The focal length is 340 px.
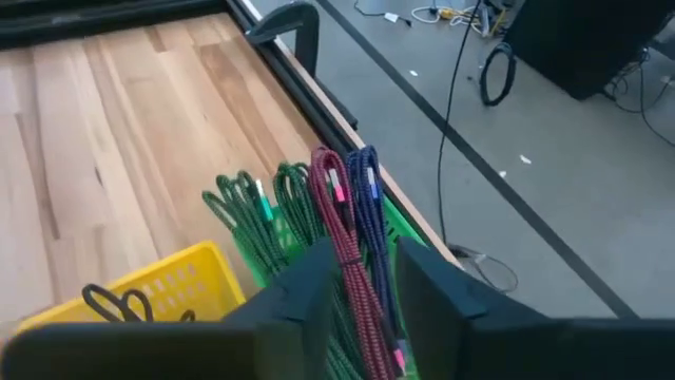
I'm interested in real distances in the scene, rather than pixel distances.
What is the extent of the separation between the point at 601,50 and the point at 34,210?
7.675 feet

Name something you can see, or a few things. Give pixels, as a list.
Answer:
- red braided USB cable (348, 253)

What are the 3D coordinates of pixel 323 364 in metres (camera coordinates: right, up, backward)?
(-0.003, -0.040, -0.079)

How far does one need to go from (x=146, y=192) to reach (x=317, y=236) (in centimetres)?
17.3

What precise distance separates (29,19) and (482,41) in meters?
2.294

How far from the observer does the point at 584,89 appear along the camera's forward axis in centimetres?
190.9

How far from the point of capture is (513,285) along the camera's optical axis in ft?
4.025

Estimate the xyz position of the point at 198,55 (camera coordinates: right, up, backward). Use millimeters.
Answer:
(-163, 164, -409)

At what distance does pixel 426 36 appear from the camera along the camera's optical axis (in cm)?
209.0

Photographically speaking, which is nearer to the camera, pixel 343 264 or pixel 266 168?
pixel 343 264

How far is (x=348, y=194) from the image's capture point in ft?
0.764

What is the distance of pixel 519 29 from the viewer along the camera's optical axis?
1987 mm

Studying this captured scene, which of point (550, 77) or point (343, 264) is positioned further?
point (550, 77)

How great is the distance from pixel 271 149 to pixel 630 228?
5.715ft

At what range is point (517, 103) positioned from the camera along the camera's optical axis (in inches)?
71.78

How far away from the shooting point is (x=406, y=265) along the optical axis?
0.092 metres

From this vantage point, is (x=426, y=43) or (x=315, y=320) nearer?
(x=315, y=320)

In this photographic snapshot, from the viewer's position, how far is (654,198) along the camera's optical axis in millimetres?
1572
